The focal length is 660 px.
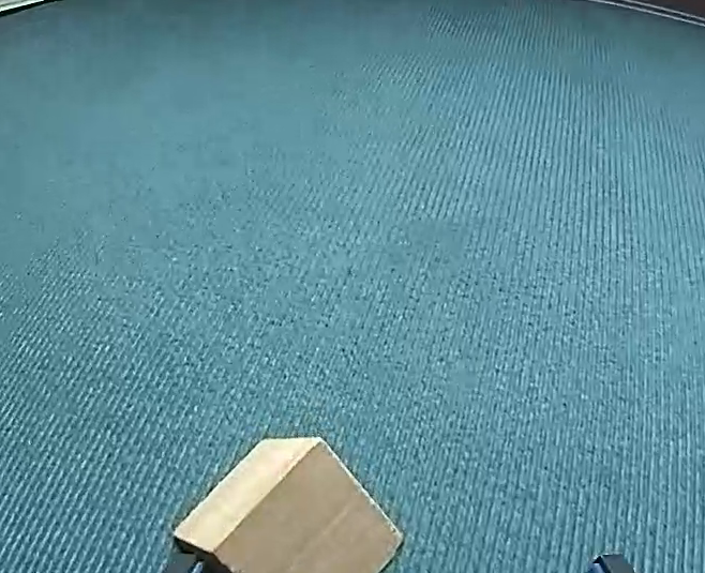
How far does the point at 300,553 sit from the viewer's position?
110mm

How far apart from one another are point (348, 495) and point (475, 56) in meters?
0.219

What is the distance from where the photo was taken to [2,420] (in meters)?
0.148

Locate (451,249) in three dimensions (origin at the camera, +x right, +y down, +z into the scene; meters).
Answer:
(0.027, -0.011, 0.183)

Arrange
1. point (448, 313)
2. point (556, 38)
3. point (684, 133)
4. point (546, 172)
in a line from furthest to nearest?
point (556, 38) → point (684, 133) → point (546, 172) → point (448, 313)

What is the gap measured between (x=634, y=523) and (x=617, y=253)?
0.086 m

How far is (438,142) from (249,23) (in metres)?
0.147

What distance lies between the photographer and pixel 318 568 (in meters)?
0.111

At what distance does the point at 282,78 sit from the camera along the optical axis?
26.4 centimetres

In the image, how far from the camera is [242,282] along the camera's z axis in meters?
0.178

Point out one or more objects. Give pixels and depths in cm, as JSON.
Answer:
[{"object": "teal table", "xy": [507, 175], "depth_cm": 20.9}, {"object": "plain wooden wedge block", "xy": [296, 544], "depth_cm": 11.0}]

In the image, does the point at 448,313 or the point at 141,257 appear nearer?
the point at 448,313

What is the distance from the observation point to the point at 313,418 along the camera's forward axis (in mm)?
145

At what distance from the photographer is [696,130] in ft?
0.768

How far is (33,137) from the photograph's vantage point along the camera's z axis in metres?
0.248

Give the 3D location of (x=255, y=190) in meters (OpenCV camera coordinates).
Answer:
(-0.031, -0.031, 0.208)

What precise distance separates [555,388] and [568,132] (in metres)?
0.119

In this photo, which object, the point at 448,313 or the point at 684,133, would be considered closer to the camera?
the point at 448,313
